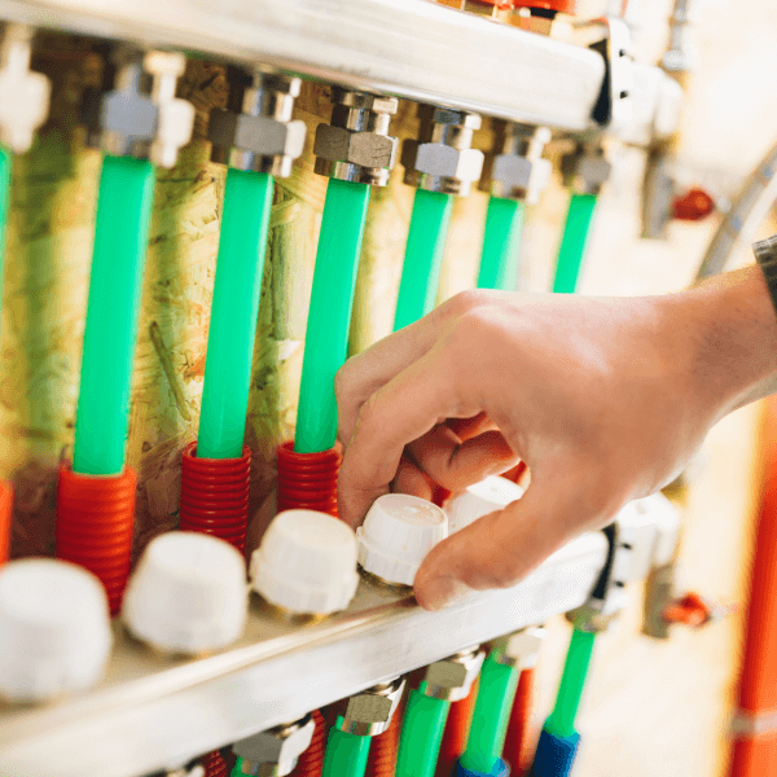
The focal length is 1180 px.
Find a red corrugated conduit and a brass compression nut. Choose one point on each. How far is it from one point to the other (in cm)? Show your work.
Red corrugated conduit: at (97, 526), depth ≈ 38.1 cm
Brass compression nut: at (259, 127), depth ≈ 38.1 cm
Gap in the image plane ≈ 13.9 cm
Depth gap = 38.1 - 38.1 = 0.0 cm
Total distance = √(gap in the image plane² + depth gap²) = √(13.9² + 0.0²) = 13.9 cm
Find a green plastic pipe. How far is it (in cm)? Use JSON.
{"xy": [112, 314], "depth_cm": 37.2}
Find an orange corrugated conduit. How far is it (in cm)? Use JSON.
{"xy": [521, 727], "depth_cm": 55.8}
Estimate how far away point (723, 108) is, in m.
0.621
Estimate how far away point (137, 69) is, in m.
0.353
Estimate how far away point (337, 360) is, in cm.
43.6
